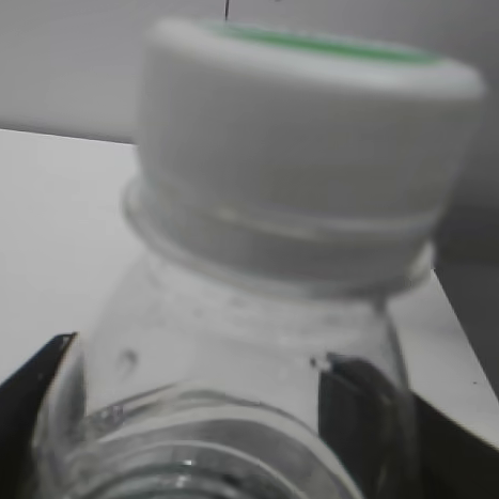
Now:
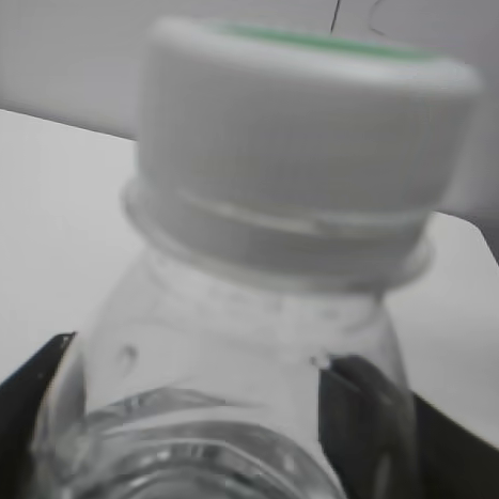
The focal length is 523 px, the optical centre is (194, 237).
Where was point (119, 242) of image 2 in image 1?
[39, 245]
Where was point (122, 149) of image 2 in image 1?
[37, 143]
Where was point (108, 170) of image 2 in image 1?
[23, 169]
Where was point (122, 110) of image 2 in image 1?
[32, 103]
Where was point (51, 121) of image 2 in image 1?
out of view
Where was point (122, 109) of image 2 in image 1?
[31, 102]
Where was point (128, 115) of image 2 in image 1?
[39, 108]
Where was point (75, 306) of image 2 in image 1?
out of view
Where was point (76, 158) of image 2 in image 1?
out of view
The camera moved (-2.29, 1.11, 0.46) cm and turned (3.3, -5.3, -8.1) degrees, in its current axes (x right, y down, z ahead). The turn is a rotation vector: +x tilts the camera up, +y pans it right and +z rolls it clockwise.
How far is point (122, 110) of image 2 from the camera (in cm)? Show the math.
In image 1: (32, 103)
Lens distortion: small
With the camera's turn undone = (32, 103) rotated by (-3.3, 5.3, 8.1) degrees = (103, 120)
Parallax in x = 103 - 122 = -19 px
Pixels from centre = 103 - 194 = -91 px
Depth = (focal length · move right - pixels from centre · move ahead) / parallax = (523 · (-2.29) - (-91) · 0.46) / (-19) = (-1197.67 - (-41.86)) / (-19) = -1155.81 / (-19) = 60.8 cm
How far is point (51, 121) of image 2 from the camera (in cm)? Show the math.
In image 1: out of view, so can't triangulate
Depth ≈ 64.1 cm
